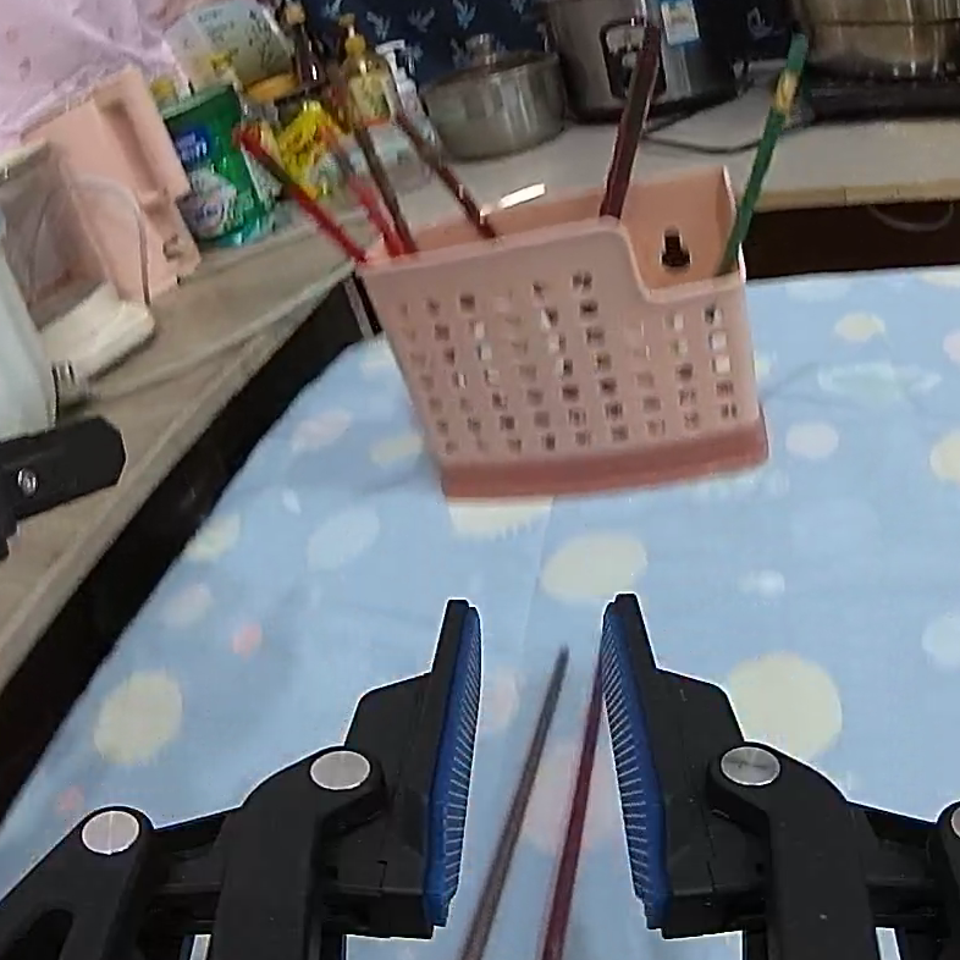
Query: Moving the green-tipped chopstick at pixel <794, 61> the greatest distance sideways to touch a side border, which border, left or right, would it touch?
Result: left
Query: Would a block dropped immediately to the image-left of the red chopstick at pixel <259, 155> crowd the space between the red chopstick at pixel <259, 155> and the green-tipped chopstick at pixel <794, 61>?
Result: no
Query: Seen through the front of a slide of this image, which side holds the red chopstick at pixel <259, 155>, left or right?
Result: left
